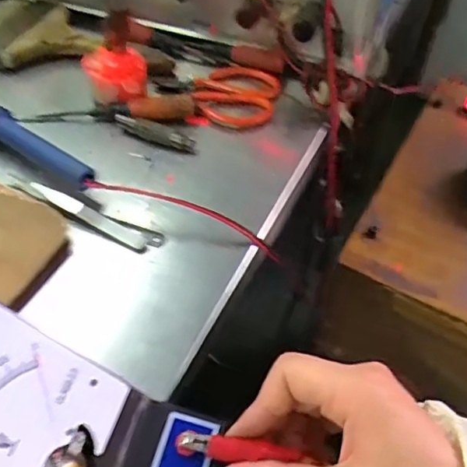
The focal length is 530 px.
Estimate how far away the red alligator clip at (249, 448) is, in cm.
25.5
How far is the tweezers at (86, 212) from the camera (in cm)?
36.3
